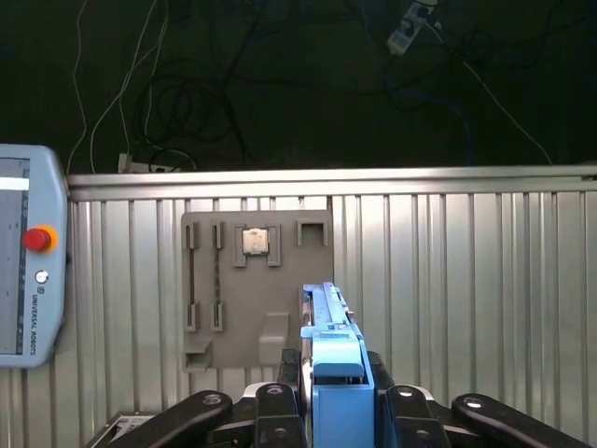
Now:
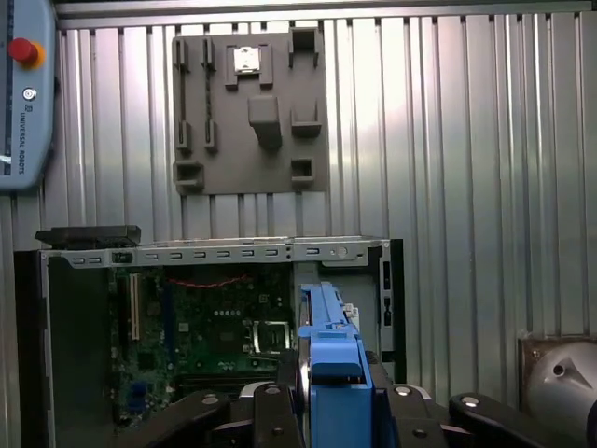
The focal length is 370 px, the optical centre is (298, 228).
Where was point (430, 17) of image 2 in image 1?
[438, 194]
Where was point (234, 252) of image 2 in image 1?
out of view
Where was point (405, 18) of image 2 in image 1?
[413, 194]
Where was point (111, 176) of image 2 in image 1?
[120, 347]
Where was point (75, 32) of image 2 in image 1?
[86, 204]
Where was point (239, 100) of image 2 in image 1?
[247, 278]
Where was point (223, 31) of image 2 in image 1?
[232, 206]
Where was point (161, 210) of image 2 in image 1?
[170, 381]
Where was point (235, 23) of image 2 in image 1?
[244, 198]
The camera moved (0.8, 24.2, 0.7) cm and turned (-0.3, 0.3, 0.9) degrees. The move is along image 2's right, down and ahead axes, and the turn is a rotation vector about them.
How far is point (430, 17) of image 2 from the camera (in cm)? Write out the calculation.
In image 1: (438, 194)
Lens distortion: small
Without the rotation = (438, 194) rotated by (0.3, -0.3, -0.9) degrees = (435, 190)
Parallax in y = 190 - 17 = 173 px
Pixels from centre = 190 - 228 = -38 px
Depth = (focal length * move down - pixels from centre * move ahead) / parallax = (370 * 24.2 - (-38) * 0.7) / 173 = (8954 - (-26.6)) / 173 = 8980.6 / 173 = 51.9 cm
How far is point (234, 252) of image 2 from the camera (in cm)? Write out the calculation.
In image 1: out of view, so can't triangulate
Estimated depth: about 33.7 cm
